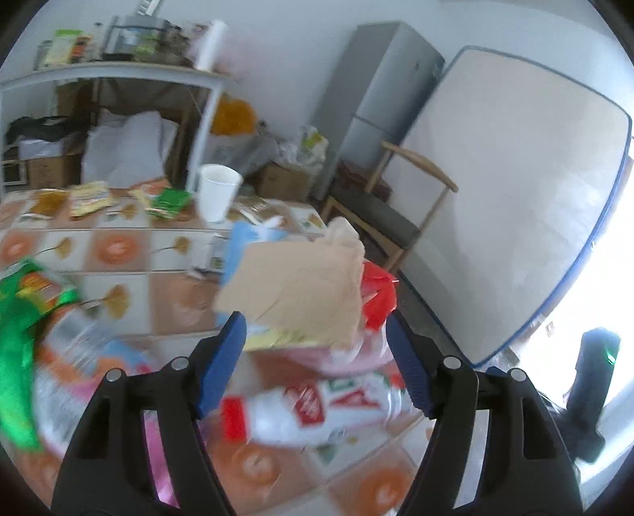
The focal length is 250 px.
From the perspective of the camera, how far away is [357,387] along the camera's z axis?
0.196m

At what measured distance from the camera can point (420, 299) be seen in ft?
4.761

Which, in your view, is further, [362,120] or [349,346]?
[362,120]

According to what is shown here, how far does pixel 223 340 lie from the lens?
8.8 centimetres

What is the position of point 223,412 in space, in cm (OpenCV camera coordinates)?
(-7.1, 11.8, 15.3)

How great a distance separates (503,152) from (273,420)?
159.4cm

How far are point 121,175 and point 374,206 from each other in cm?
137.9

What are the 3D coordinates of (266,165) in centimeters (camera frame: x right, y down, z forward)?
(-30.6, -56.1, 141.0)

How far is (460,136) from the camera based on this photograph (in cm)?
126.2

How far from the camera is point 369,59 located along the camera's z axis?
138.6cm

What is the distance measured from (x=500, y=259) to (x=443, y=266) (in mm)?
371

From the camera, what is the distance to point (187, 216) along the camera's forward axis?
39.2 centimetres

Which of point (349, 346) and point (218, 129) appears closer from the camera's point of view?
point (349, 346)

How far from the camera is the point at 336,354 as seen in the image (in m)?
0.202

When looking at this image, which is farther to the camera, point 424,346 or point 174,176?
point 174,176

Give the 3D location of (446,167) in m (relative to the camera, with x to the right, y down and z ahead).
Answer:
(0.833, -0.576, 1.354)

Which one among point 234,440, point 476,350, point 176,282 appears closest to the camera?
point 234,440

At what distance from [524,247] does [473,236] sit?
12.84 inches

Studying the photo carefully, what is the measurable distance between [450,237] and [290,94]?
1.735m

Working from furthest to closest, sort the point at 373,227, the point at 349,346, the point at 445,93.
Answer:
1. the point at 445,93
2. the point at 373,227
3. the point at 349,346

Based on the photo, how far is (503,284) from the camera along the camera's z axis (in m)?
1.026

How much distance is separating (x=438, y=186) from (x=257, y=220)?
1357mm

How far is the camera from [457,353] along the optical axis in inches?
45.82
